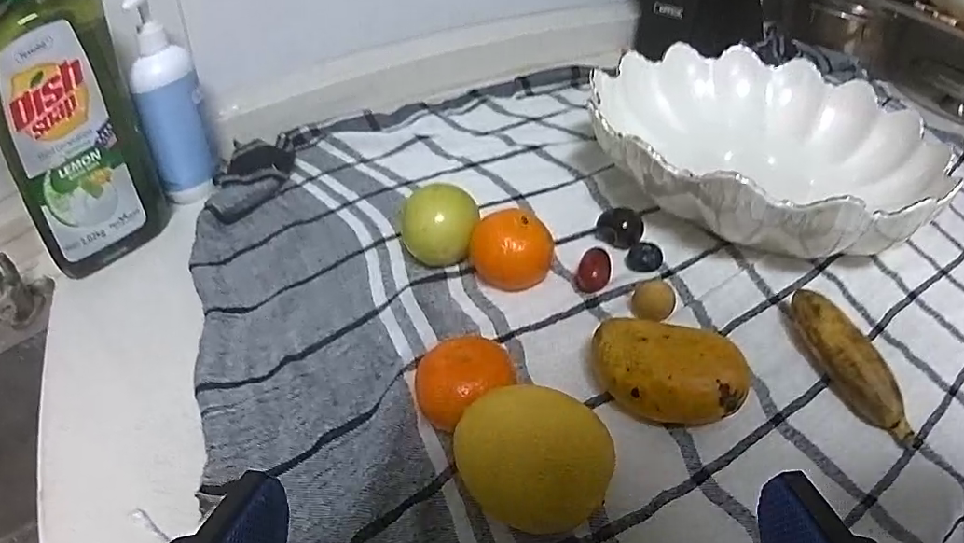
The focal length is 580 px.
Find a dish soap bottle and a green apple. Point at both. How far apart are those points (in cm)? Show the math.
Dish soap bottle: at (61, 114), depth ≈ 28.7 cm
Green apple: at (438, 219), depth ≈ 32.3 cm
Difference across the image ≈ 28.8 cm
Depth difference = 32.3 - 28.7 = 3.6 cm
Straight-line distance = √(difference across the image² + depth difference²) = √(28.8² + 3.6²) = 29.0 cm
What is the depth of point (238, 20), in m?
0.43
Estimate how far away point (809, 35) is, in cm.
63.9
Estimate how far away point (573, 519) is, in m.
0.20
